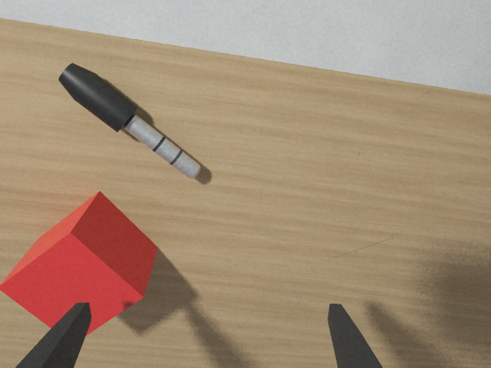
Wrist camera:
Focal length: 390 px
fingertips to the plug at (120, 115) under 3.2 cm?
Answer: No
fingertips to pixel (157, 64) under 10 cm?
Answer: Yes
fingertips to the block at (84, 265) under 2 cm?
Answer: No
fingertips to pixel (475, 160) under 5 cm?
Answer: No
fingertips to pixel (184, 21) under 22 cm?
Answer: Yes
